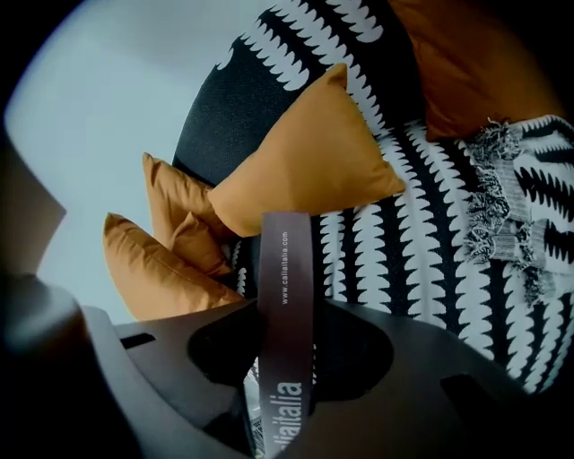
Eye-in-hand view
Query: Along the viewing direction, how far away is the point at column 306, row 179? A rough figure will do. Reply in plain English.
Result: In this image, the depth of the point at column 306, row 179 is roughly 0.16 meters.
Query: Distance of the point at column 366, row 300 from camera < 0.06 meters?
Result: No.
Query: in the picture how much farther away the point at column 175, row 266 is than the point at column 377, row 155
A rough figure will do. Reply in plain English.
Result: The point at column 175, row 266 is farther from the camera than the point at column 377, row 155 by 0.08 meters.
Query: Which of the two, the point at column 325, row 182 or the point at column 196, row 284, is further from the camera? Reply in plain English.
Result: Of the pair the point at column 325, row 182 and the point at column 196, row 284, the one farther out is the point at column 196, row 284.
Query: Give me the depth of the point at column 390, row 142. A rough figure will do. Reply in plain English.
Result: In camera coordinates, the point at column 390, row 142 has a depth of 0.19 meters.
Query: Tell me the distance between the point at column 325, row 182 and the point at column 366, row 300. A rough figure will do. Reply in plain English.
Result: The segment joining the point at column 325, row 182 and the point at column 366, row 300 has a length of 0.16 meters.
